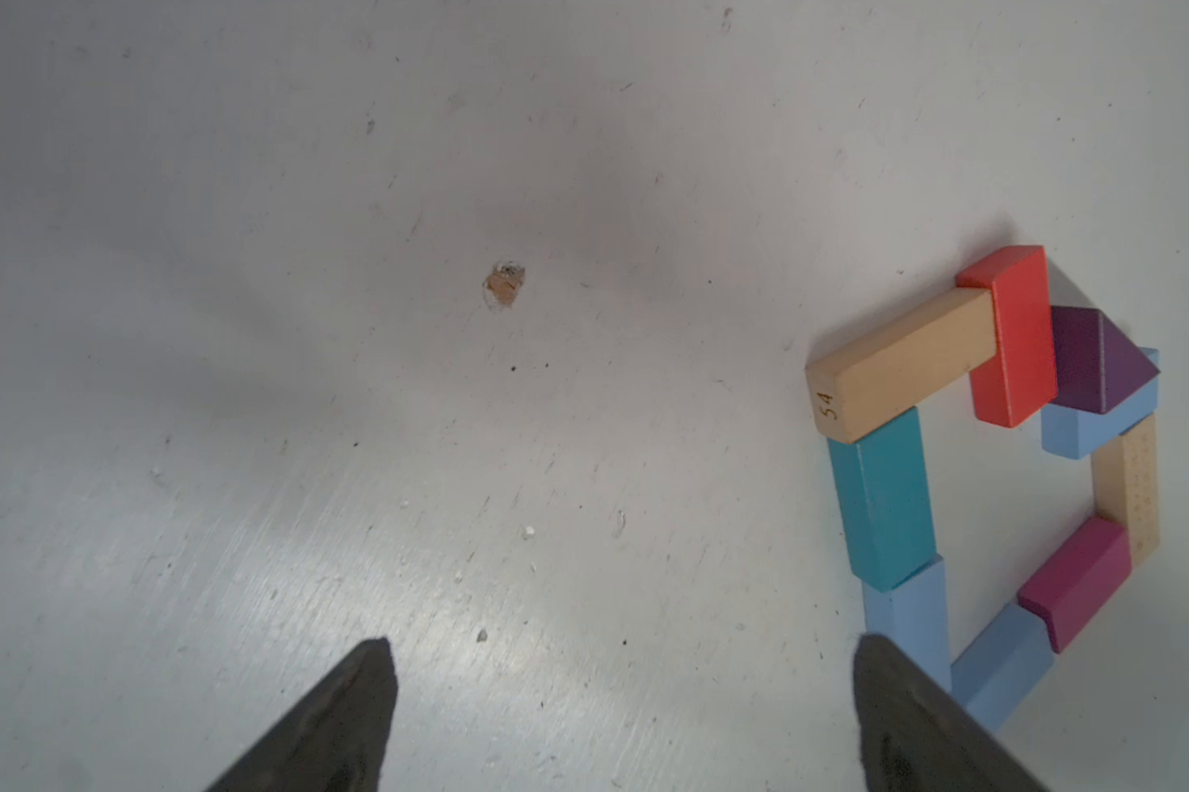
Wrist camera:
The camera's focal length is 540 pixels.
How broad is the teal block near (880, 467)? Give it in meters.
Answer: Roughly 0.035 m.
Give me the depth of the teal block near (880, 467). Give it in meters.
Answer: Approximately 0.192 m.
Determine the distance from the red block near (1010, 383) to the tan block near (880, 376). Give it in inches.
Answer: Somewhere around 2.8 in.
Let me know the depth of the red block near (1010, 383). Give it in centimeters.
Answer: I'd say 21.3 cm.
